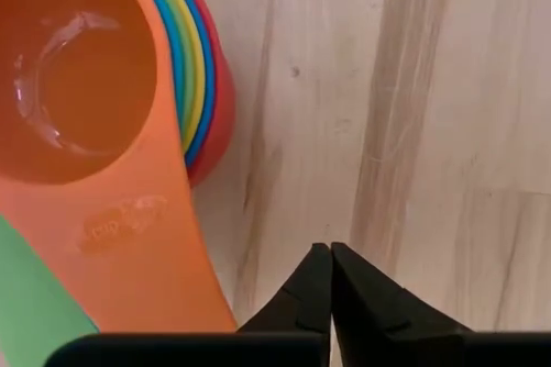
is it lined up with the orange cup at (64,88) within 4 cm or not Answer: no
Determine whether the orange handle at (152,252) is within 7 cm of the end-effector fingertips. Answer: yes
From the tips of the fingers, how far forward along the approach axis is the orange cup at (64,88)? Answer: The orange cup at (64,88) is 1.2 cm ahead.
